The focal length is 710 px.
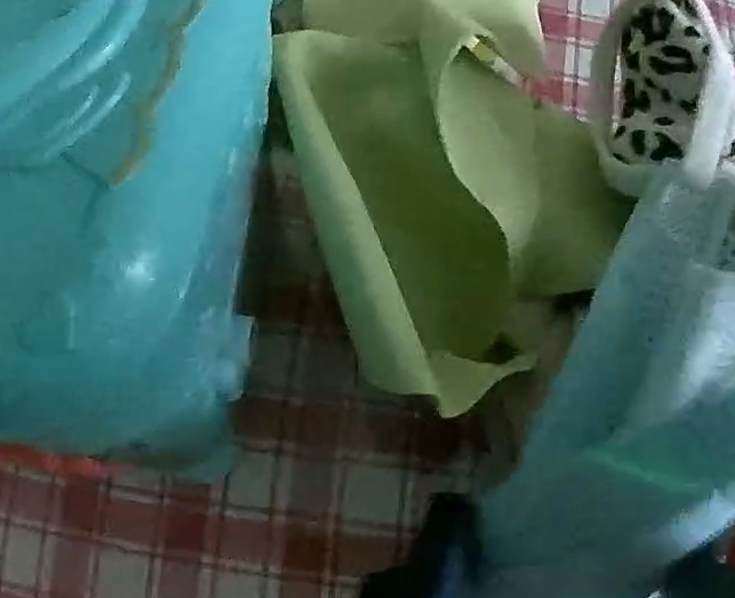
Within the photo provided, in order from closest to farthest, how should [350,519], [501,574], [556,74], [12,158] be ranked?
[12,158], [501,574], [350,519], [556,74]

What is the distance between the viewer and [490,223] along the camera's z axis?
12.1 centimetres

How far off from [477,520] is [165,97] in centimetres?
7.8

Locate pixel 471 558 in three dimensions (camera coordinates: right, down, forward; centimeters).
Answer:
(1.5, 4.1, 10.5)

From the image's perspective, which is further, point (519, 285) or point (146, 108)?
point (519, 285)

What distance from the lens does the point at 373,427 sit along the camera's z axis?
14.7 centimetres

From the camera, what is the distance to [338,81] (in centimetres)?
12.5

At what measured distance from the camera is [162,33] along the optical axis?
0.261 feet

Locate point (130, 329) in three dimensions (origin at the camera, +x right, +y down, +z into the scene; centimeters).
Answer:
(-2.5, 0.3, 7.1)

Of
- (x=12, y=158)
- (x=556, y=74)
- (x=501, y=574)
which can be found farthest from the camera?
(x=556, y=74)

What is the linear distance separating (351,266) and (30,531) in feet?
0.312

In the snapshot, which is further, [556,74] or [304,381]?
[556,74]

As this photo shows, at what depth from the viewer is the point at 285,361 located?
6.00 inches

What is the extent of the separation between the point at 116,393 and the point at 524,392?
0.263 ft

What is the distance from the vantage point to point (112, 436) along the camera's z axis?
0.275 feet

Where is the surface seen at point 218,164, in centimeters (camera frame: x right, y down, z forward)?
(-1.9, -1.6, 8.5)

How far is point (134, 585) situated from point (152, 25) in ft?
0.356

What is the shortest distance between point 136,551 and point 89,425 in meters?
0.074

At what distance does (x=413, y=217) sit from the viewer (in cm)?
12.4

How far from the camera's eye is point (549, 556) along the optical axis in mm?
98

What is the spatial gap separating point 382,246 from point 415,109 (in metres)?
0.025

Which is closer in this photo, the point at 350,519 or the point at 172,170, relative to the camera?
the point at 172,170

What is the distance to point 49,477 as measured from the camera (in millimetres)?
143
